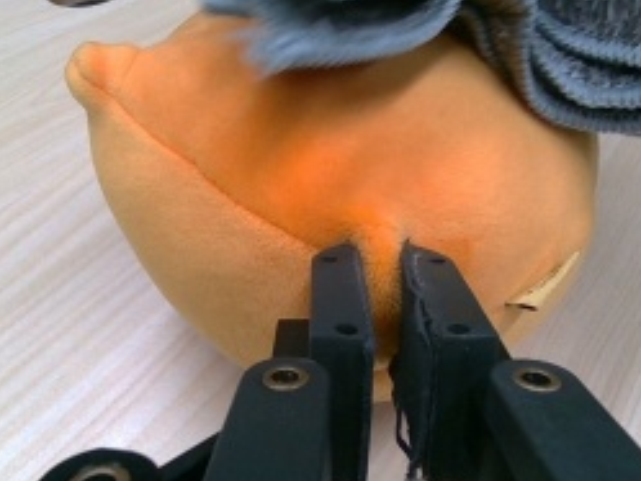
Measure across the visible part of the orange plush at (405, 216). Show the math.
Physical size ~ 11.6 cm
Opposite edges: (103, 188), (588, 233)
Size in pixels = sqrt((588 - 103)**2 + (233 - 188)**2) = 487 px
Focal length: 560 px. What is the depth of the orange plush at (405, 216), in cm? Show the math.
Depth = focal length * physical size / size in pixels = 560 * 11.6 / 487 = 13.3 cm
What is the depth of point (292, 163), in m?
0.13
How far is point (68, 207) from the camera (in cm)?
23.1
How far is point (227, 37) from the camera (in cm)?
12.3
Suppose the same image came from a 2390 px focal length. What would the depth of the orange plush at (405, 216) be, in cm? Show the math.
Depth = focal length * physical size / size in pixels = 2390 * 11.6 / 487 = 56.9 cm
